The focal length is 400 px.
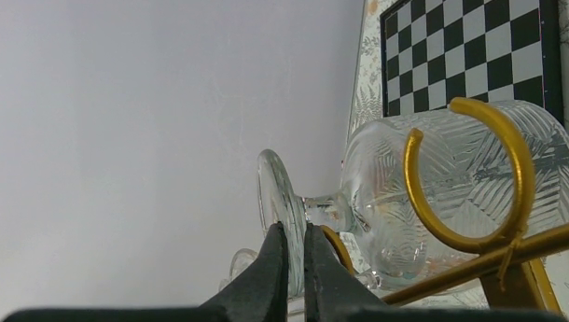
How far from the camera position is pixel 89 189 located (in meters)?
0.81

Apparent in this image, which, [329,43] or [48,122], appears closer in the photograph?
[48,122]

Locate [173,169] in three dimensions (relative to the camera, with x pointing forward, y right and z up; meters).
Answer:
(0.849, -0.231, -0.018)

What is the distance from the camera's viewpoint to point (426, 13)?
0.59 m

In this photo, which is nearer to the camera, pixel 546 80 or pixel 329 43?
pixel 546 80

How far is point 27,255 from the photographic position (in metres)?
0.81

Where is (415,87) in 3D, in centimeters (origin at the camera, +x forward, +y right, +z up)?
(60.6, 19.8, 11.1)

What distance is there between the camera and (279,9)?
839mm

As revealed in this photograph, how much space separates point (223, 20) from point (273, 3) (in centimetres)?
10.9

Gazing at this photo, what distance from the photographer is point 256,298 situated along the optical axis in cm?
7.8

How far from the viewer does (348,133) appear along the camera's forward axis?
887mm

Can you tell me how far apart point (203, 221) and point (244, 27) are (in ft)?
1.38

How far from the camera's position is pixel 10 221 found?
30.85 inches

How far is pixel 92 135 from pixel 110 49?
0.548 ft

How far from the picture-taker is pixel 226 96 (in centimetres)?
84.7

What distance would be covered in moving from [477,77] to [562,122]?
124mm

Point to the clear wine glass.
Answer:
[462,185]

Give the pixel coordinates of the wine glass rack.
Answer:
(555, 231)

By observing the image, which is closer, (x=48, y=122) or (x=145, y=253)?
(x=48, y=122)
